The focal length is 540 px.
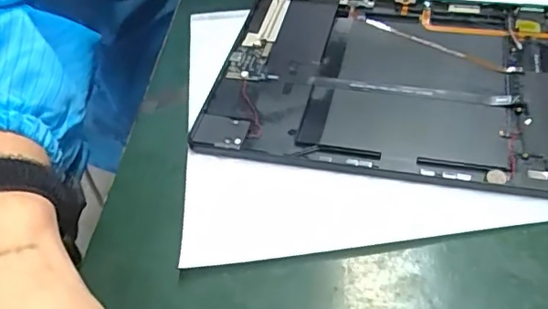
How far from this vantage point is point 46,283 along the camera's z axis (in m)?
0.209

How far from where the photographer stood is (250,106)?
315 millimetres

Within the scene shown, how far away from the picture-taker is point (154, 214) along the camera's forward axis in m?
0.271

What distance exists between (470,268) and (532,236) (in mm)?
35

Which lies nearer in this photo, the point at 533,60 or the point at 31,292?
the point at 31,292

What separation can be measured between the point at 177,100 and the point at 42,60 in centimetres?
7.6

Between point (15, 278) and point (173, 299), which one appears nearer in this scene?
point (15, 278)

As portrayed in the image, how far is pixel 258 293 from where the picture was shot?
24.0 cm

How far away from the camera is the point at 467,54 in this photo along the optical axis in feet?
1.088

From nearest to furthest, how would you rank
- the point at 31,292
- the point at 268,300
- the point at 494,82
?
the point at 31,292 → the point at 268,300 → the point at 494,82

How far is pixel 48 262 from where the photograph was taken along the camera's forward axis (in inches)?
8.51

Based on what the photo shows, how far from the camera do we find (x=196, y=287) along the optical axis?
0.243 m

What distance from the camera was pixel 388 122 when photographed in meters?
0.298

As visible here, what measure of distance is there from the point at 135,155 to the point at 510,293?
201 millimetres

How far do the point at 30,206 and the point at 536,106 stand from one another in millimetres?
254

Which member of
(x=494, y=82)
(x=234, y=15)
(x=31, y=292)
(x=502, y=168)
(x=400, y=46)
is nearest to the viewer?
(x=31, y=292)

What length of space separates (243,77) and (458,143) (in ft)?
0.442

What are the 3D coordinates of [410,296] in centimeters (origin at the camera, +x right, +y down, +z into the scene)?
(5.9, 6.1, 23.2)

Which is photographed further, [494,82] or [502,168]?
[494,82]

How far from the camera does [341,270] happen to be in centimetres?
24.3

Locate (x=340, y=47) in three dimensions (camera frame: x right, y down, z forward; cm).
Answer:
(4.3, -6.9, 34.5)

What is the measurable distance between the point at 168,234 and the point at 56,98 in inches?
3.52

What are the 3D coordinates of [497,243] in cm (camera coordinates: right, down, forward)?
(10.3, 4.1, 24.3)
